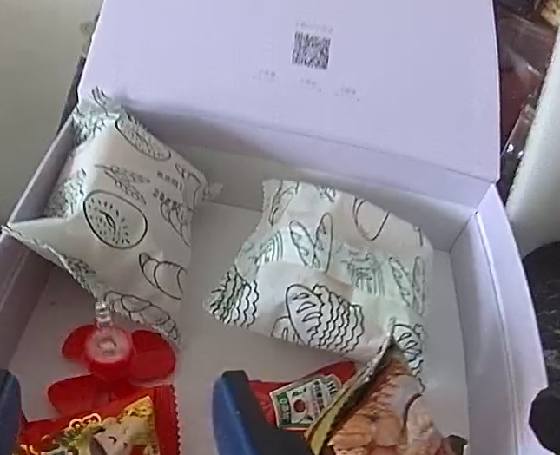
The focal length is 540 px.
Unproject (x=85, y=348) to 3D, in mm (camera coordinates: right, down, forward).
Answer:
(-72, 46, 189)

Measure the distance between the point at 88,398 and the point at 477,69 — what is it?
260 mm

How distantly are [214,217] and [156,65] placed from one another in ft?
0.278

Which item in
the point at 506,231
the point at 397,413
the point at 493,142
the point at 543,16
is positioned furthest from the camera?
the point at 543,16

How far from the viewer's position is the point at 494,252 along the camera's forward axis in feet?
0.849

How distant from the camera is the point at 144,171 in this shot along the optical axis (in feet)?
0.713

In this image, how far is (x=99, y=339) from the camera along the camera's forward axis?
19.2cm

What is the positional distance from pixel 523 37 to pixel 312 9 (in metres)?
0.147

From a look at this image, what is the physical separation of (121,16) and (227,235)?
12.8 cm

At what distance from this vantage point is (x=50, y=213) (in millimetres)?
200

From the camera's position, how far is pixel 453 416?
0.236 metres

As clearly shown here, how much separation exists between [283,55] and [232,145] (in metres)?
0.054

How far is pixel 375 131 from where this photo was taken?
26.4 centimetres

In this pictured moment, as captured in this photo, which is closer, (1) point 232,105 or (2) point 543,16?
(1) point 232,105

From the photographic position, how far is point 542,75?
0.910ft

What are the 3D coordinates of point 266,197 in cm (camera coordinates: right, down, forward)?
(-0.6, -1.5, 26.9)

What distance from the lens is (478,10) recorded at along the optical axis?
289 mm

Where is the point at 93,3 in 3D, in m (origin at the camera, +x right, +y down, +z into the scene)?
(-0.170, -0.221, 0.465)

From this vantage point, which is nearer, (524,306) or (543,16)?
(524,306)

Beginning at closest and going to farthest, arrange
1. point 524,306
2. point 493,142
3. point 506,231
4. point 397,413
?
point 397,413 < point 524,306 < point 506,231 < point 493,142

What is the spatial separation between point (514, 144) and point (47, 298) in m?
0.253

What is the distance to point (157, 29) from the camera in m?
0.257

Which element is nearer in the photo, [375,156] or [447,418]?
[447,418]
